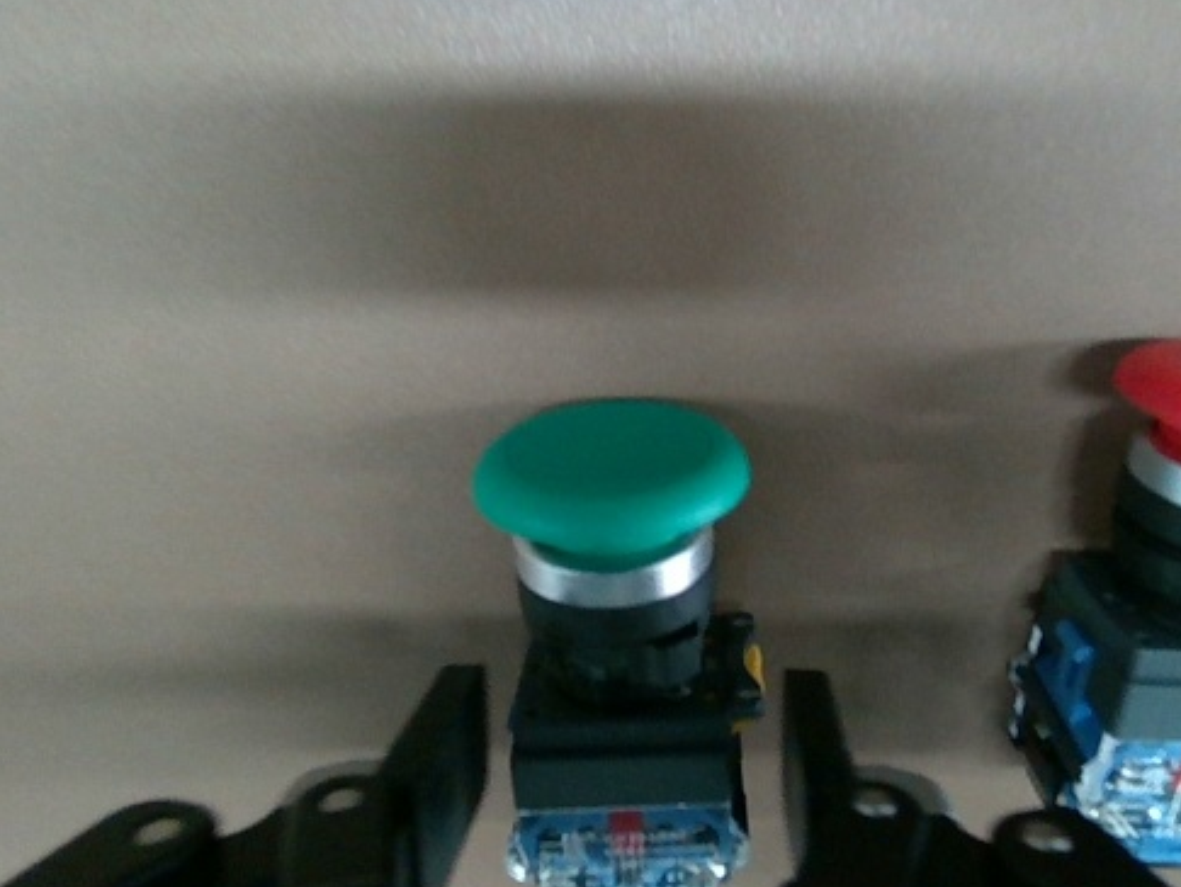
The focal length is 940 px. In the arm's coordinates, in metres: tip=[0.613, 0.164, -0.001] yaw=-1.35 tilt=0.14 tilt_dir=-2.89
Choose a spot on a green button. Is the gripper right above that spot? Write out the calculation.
Green button: at (606, 484)
Spot straight below the gripper: (639, 722)
Offset right in the picture ≈ -0.002 m
Offset up in the picture ≈ 0.053 m
Picture right, in the arm's axes = (cos(yaw), sin(yaw)) = (cos(-1.35), sin(-1.35)) = (0.219, -0.976)
Picture up, in the arm's axes = (-sin(yaw), cos(yaw)) = (0.976, 0.219)
Move = offset right × picture right + offset up × picture up = -0.002 × (0.219, -0.976) + 0.053 × (0.976, 0.219) = (0.051, 0.014) m
New position = tip + move = (0.613, 0.164) + (0.051, 0.014) = (0.664, 0.178) m
Length of the move = √(0.051² + 0.014²) = 0.053 m
Lined up (within 0.02 m)? 0.053 ≥ 0.02, so no
